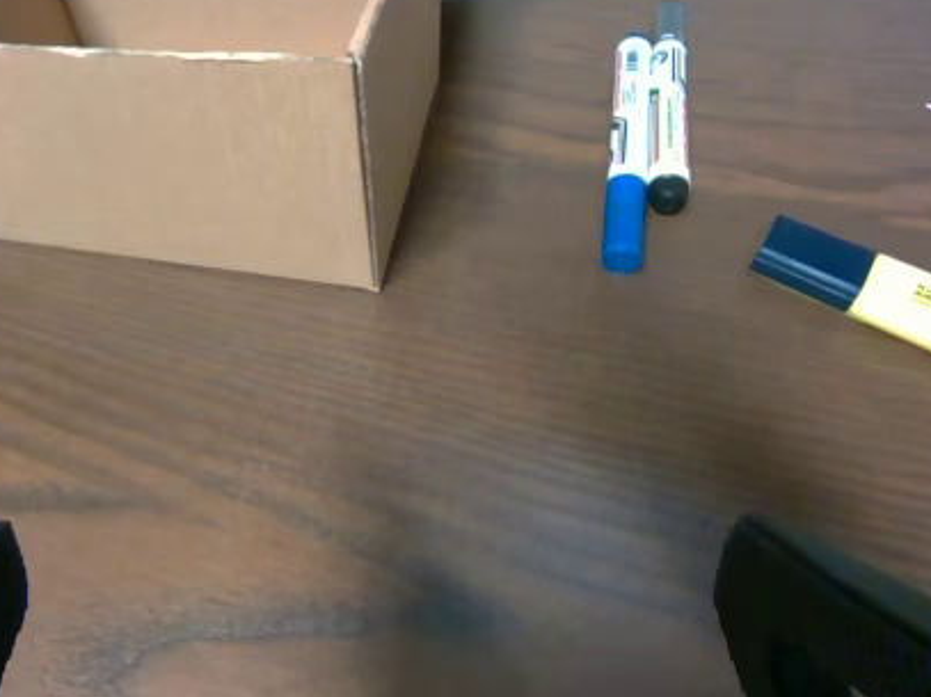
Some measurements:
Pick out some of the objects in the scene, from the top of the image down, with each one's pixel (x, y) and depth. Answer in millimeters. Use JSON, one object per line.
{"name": "black whiteboard marker", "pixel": [669, 190], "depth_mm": 278}
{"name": "blue whiteboard marker", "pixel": [625, 199], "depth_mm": 274}

